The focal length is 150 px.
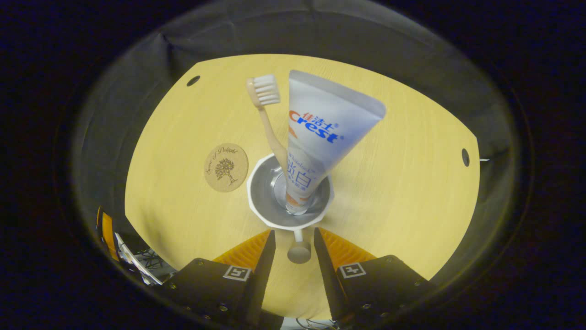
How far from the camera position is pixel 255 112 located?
26.2cm

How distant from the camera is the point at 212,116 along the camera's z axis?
0.27 meters

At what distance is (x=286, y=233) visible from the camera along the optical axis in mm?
213

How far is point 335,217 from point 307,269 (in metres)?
0.12

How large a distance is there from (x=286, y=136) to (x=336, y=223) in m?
0.18

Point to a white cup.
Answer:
(288, 216)

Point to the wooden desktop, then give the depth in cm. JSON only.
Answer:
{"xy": [403, 183], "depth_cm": 20.6}

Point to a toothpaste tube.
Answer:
(322, 130)

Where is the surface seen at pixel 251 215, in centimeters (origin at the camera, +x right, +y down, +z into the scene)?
(-6.9, 8.8, 22.4)

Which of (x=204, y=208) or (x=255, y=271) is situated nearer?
(x=255, y=271)

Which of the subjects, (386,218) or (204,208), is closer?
(386,218)

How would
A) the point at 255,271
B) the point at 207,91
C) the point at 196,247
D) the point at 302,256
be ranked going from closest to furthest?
the point at 255,271 < the point at 302,256 < the point at 196,247 < the point at 207,91

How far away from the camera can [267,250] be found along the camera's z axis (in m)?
0.10

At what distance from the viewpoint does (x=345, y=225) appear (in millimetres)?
205

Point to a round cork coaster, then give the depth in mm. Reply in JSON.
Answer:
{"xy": [225, 161], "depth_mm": 245}

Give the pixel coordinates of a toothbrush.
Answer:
(265, 99)

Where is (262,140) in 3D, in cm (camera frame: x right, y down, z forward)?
(-5.4, -5.7, 24.8)

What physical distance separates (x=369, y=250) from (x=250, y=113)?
359mm

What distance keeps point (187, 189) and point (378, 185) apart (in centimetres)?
36.3

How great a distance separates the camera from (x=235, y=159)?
0.24 metres

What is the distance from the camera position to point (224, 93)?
11.24 inches

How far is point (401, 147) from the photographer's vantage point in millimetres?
219
